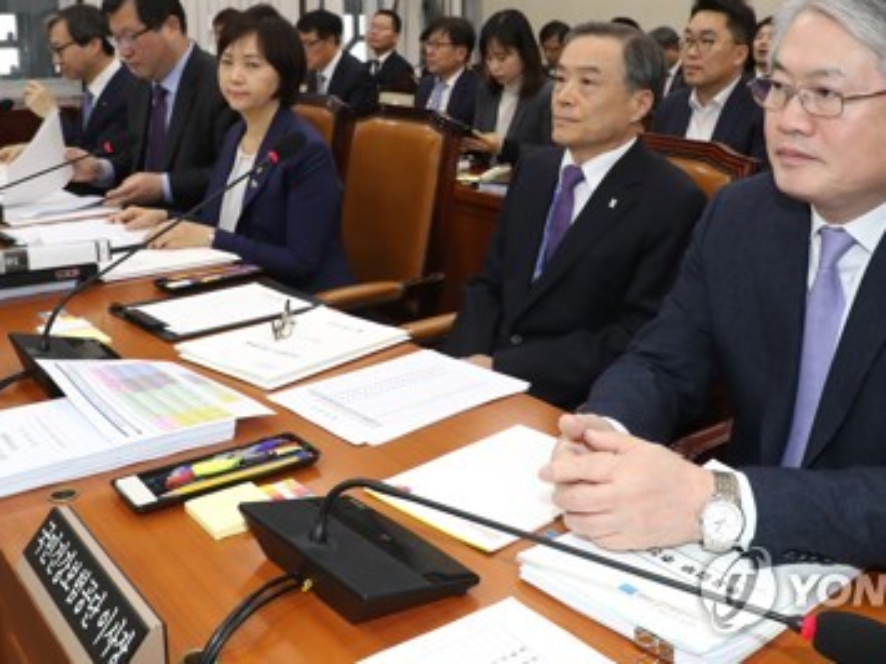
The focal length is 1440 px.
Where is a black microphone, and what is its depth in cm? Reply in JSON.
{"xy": [91, 345], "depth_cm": 168.4}
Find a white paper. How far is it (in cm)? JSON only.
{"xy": [395, 395], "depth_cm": 157.6}
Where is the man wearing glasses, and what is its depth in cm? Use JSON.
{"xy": [847, 325], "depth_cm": 143.8}
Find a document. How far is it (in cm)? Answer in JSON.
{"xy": [93, 425], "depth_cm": 144.3}
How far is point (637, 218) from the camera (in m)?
2.023
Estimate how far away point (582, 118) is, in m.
2.089
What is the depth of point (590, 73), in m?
2.110
